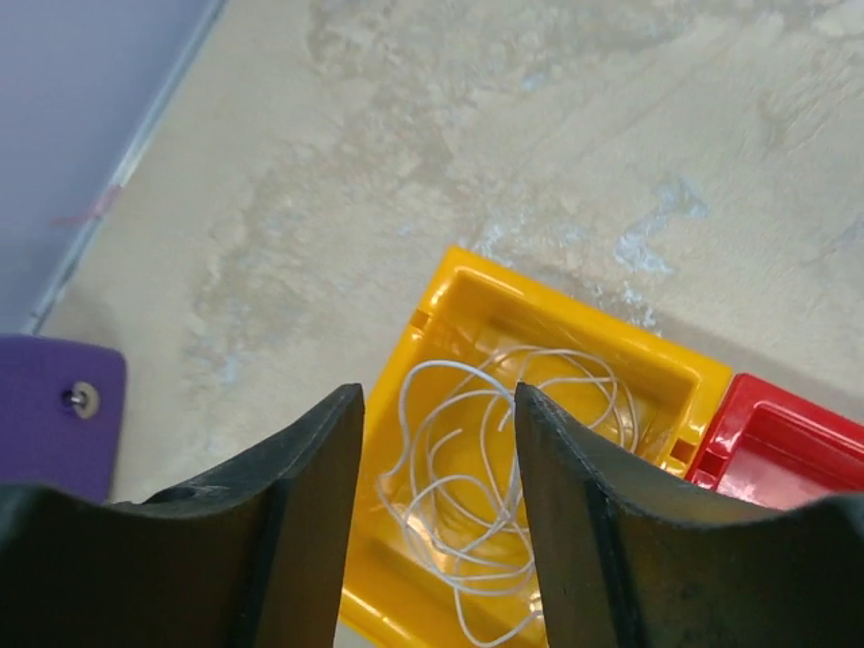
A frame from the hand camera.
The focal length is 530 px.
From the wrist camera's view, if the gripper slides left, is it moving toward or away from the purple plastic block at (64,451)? toward
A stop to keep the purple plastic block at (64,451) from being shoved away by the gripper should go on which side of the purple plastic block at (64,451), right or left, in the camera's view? left
